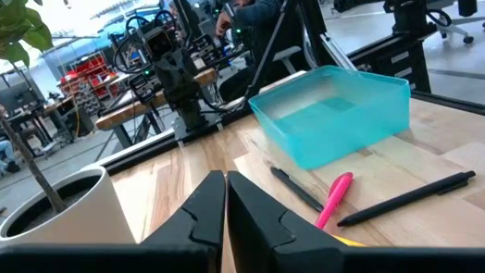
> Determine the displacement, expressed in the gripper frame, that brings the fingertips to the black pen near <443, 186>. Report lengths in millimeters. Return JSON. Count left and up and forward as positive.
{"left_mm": -236, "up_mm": -98, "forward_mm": 170}
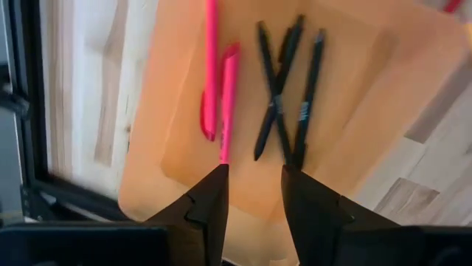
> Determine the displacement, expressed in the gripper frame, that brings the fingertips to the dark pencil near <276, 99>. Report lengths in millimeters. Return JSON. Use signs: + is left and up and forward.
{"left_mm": -26, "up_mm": 10, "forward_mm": 127}
